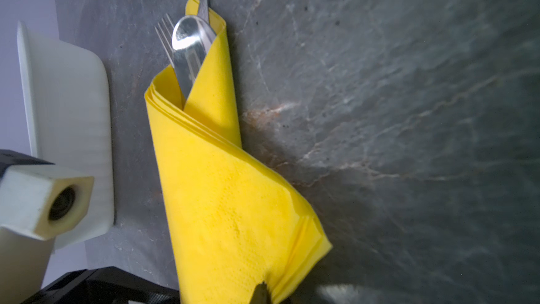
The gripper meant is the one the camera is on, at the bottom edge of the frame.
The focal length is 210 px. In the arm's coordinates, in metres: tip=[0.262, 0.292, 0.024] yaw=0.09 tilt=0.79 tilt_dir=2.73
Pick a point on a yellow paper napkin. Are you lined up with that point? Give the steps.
Yellow paper napkin: at (246, 233)
Spot straight below the gripper: (282, 283)
Offset right in the image ≈ -0.010 m
Offset up in the image ≈ 0.026 m
Image right, in the arm's axes = (cos(yaw), sin(yaw)) = (cos(0.09), sin(0.09)) = (0.996, 0.090)
Image up, in the arm's axes = (-sin(yaw), cos(yaw)) = (-0.090, 0.996)
Move = offset right · image right + offset up · image up = -0.010 · (0.996, 0.090) + 0.026 · (-0.090, 0.996) = (-0.012, 0.025) m
New position = tip + move = (0.262, 0.292) + (-0.012, 0.025) = (0.250, 0.317) m
Length of the move = √((-0.012)² + 0.025²) = 0.028 m
Lined up (within 0.02 m)? 0.028 ≥ 0.02, so no
